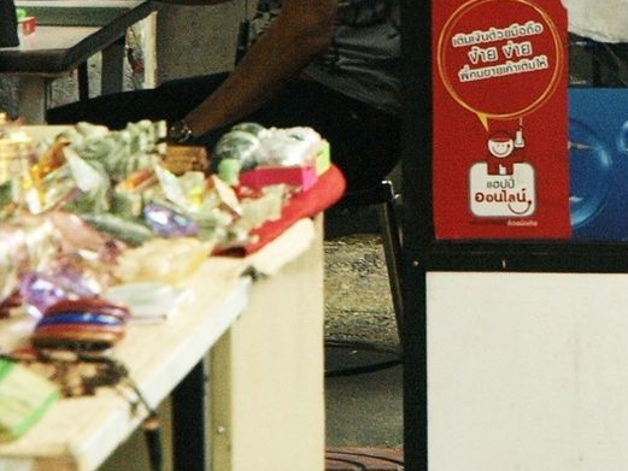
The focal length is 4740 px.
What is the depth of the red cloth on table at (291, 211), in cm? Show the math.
Endpoints: (228, 256), (341, 172)
True size ~ 20.0 cm
Size in the image = sqrt((341 - 228)**2 + (256 - 172)**2) = 141 px
Depth = focal length * true size / size in the image = 4740 * 20.0 / 141 = 672.3 cm
